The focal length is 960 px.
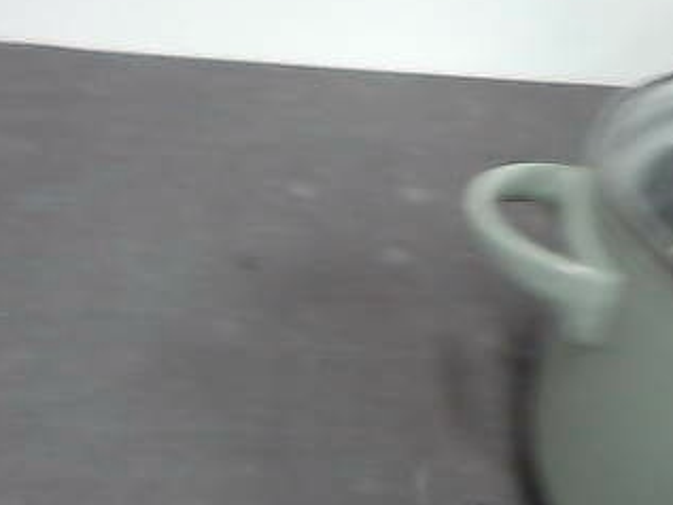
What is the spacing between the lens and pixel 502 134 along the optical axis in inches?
26.28

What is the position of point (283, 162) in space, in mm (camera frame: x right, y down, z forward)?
(-32, -55, 607)

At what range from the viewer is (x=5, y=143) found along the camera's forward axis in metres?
0.604

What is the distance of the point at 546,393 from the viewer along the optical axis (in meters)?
0.322

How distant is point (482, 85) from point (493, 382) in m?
0.376

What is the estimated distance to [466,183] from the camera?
1.954 ft

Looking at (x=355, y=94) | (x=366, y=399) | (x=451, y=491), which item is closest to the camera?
(x=451, y=491)

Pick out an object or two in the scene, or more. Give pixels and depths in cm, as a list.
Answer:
- grey table (75, 351): 43.1 cm

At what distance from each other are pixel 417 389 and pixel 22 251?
213mm

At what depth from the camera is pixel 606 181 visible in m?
0.282

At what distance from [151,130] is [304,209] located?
0.444 ft

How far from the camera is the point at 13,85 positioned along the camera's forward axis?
68.2 cm

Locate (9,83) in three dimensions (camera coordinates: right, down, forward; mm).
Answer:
(-214, -111, 685)

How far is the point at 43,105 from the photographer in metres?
0.656

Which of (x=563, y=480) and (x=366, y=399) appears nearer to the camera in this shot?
(x=563, y=480)

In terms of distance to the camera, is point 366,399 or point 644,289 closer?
point 644,289

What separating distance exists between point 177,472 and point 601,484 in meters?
0.166

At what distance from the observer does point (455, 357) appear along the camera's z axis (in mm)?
437
